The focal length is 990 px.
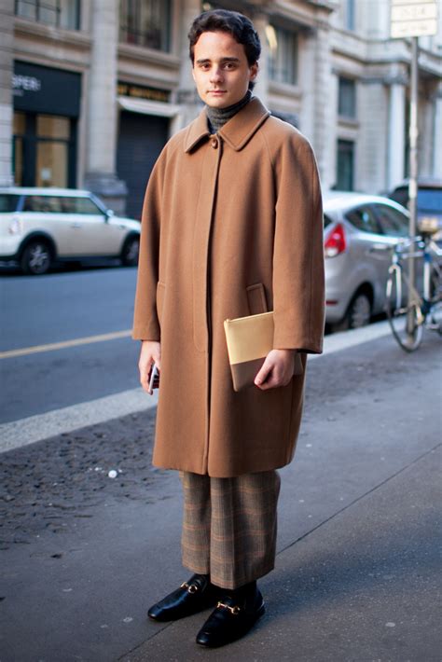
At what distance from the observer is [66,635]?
318 centimetres

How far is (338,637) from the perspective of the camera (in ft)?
10.4

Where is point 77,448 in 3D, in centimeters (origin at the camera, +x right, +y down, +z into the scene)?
(-79, 65, 542)

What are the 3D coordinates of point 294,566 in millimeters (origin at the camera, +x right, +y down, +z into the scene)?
(281, 903, 3781)

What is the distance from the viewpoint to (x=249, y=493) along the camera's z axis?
126 inches

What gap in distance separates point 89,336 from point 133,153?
1917cm

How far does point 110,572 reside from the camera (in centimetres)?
371

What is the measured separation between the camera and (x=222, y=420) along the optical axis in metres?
3.07

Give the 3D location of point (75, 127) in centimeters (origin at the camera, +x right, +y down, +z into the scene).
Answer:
(-382, -537, 2597)

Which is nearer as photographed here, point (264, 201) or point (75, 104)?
point (264, 201)

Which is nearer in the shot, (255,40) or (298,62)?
(255,40)

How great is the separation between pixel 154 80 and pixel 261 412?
2660cm

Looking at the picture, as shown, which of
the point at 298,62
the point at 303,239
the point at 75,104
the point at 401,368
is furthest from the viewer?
the point at 298,62

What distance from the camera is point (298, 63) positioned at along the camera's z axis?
36.2 meters

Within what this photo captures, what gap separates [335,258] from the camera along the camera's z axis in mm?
9914

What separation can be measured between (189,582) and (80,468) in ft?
6.01

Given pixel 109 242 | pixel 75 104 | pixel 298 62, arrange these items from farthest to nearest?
pixel 298 62
pixel 75 104
pixel 109 242

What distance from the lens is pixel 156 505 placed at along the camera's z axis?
451 centimetres

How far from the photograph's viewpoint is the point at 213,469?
3074 mm

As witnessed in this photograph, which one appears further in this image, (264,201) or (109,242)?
(109,242)

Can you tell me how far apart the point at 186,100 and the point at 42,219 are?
1279 centimetres

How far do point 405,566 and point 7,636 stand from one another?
1523mm

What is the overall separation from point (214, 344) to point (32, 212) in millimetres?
15059
